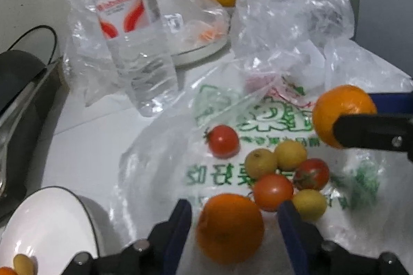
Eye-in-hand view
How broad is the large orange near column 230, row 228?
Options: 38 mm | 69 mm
38 mm

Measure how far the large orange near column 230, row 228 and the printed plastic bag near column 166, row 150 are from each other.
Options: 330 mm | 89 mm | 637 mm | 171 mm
89 mm

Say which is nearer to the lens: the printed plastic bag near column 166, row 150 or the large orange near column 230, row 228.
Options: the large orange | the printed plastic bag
the large orange

